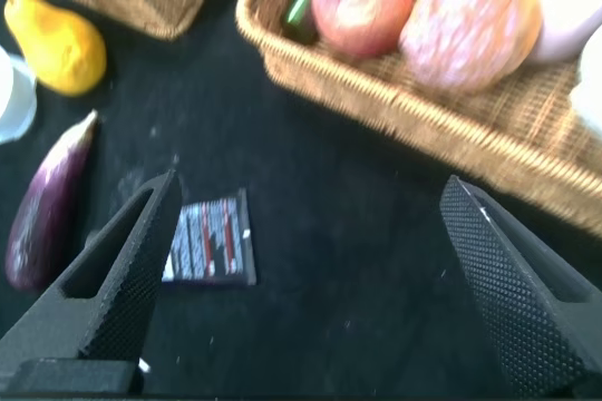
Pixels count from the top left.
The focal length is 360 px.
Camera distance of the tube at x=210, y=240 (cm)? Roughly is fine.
29 centimetres, roughly.

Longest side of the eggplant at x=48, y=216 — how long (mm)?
About 157 millimetres.

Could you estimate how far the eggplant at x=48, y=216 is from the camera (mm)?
That's 318 millimetres.

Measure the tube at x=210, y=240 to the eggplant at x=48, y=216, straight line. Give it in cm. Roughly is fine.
approx 15 centimetres

